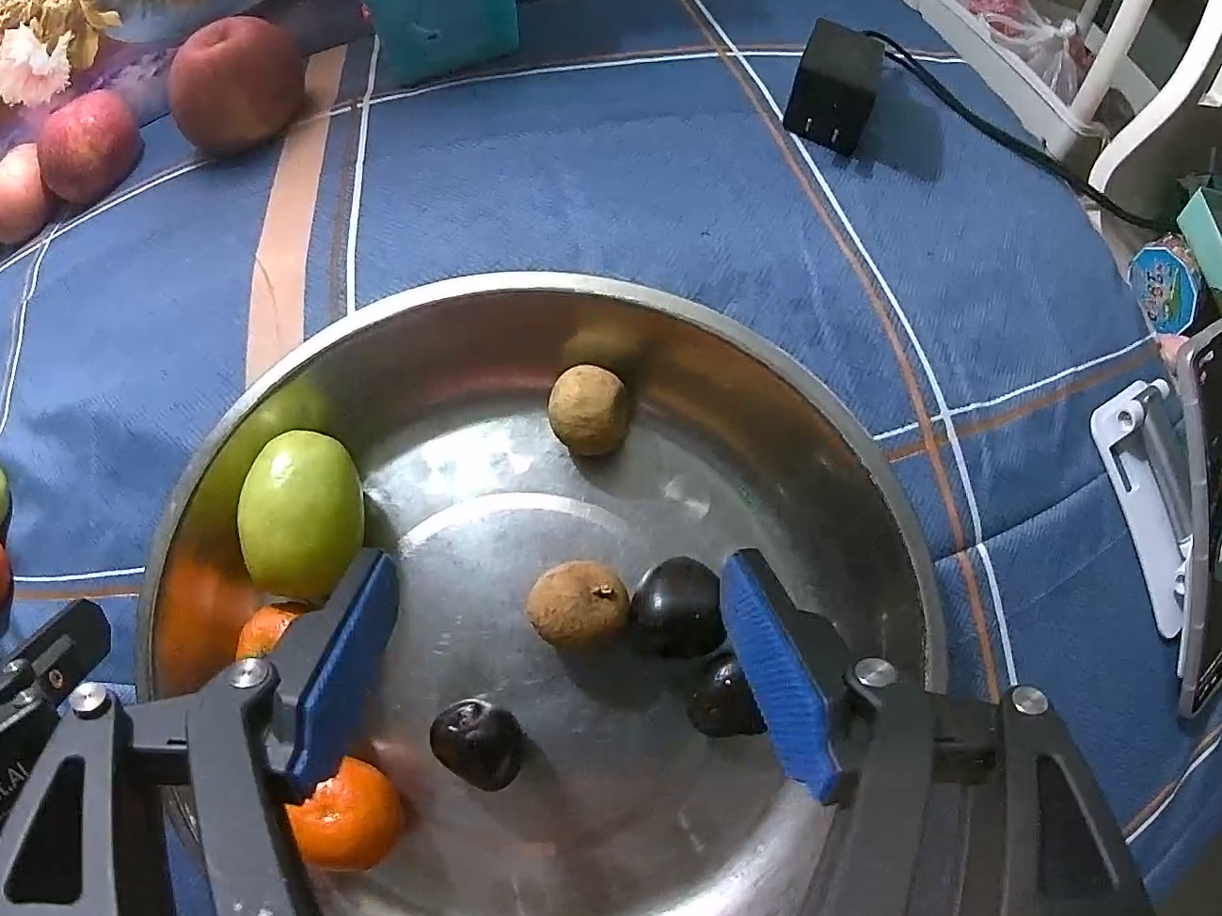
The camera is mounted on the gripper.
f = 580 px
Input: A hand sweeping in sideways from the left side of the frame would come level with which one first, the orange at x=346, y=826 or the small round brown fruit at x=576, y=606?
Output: the orange
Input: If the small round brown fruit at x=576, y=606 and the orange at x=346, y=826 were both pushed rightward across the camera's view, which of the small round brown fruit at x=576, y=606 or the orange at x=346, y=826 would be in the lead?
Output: the small round brown fruit
